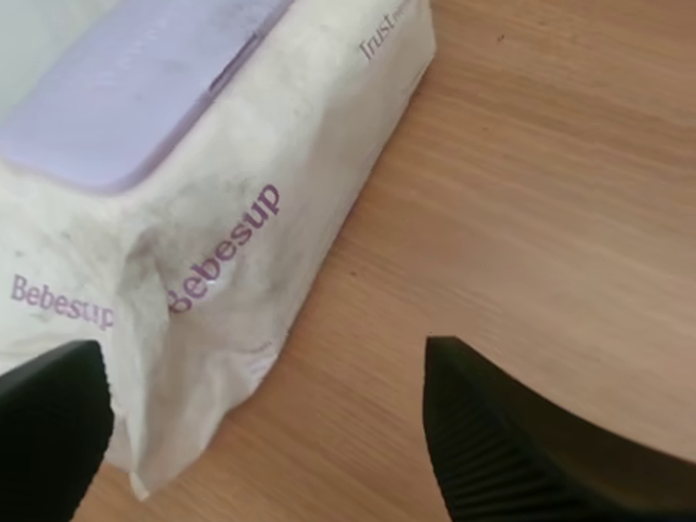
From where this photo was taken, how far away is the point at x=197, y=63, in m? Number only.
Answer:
0.170
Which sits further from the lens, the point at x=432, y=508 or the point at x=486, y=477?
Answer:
point at x=432, y=508
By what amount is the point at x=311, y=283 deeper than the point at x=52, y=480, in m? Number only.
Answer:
0.115
